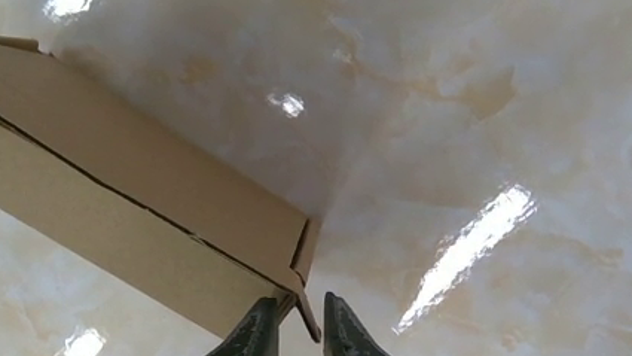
- How far ahead of your fingertips is the plain brown cardboard box at x=23, y=130, counting only the way the gripper faces? Answer in a sentence.
- The forward offset of the plain brown cardboard box at x=23, y=130 from the gripper's fingertips along the tool axis is 0.036m.
- Please say if the plain brown cardboard box at x=23, y=130 is on the left or right of the tool. Answer in a sentence.
- Relative to my fingers, the plain brown cardboard box at x=23, y=130 is on my left.
